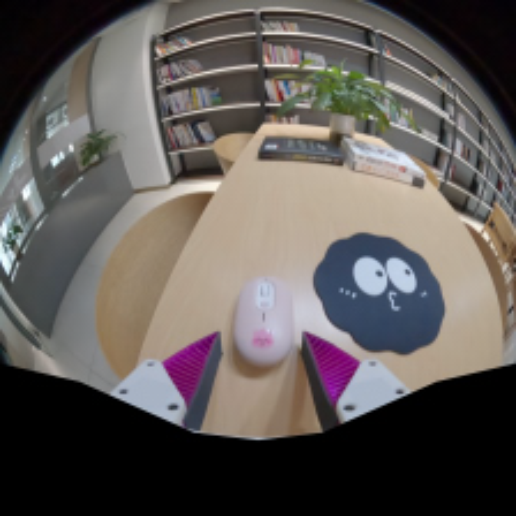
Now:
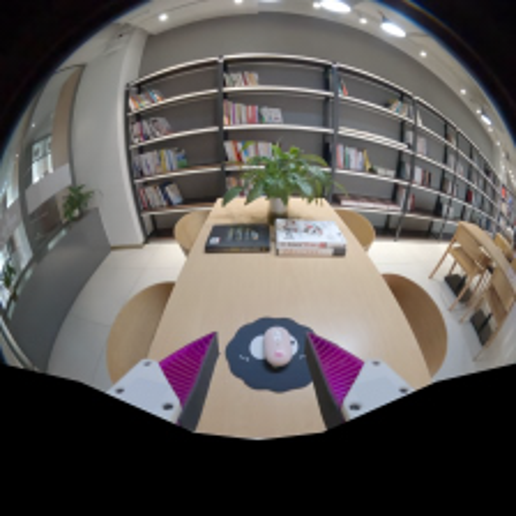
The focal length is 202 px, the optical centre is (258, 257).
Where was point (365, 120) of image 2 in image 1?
[409, 82]
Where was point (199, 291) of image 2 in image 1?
[255, 196]
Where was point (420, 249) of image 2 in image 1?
[457, 222]
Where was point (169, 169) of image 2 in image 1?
[201, 106]
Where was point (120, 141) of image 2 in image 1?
[146, 83]
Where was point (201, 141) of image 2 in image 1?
[238, 80]
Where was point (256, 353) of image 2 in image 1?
[364, 286]
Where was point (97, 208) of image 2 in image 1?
[120, 152]
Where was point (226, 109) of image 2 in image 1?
[266, 50]
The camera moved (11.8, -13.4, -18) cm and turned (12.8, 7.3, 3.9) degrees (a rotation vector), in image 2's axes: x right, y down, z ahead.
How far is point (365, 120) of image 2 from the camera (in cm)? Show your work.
Same point in image 1: (409, 82)
Lens distortion: too large to triangulate
Depth ≈ 170.4 cm
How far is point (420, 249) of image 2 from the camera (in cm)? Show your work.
Same point in image 1: (457, 222)
Lens distortion: too large to triangulate
Depth ≈ 215.5 cm
